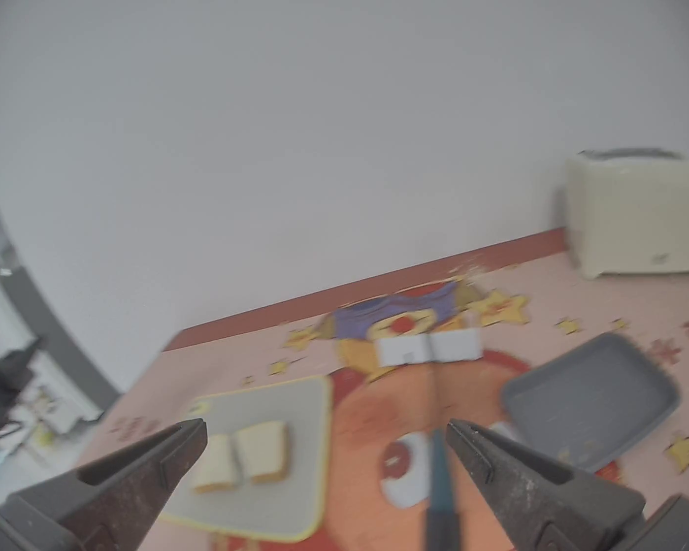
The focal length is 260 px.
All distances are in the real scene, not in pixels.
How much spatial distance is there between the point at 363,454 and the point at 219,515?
162 millimetres

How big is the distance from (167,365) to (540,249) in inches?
32.48

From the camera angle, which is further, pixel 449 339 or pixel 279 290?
pixel 279 290

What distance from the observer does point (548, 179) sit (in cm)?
38.7

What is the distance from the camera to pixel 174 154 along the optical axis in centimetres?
45.0

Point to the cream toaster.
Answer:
(639, 213)

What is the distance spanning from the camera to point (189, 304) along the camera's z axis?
2.048ft

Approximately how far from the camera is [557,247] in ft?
1.217

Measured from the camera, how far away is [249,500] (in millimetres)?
179

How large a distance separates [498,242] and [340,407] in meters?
0.419

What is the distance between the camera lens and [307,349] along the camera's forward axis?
38.0 cm

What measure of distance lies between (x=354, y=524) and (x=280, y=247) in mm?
474

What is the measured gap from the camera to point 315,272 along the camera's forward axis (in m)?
0.532

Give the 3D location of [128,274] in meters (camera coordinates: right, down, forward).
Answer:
(-0.646, -0.017, 0.611)

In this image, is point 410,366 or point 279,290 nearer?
point 410,366

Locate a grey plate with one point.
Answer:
[589,401]

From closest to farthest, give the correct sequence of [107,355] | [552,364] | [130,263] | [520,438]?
[520,438], [552,364], [130,263], [107,355]

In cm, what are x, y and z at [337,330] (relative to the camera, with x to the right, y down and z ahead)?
(-1.2, 8.8, 39.8)

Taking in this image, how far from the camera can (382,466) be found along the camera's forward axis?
18.4cm
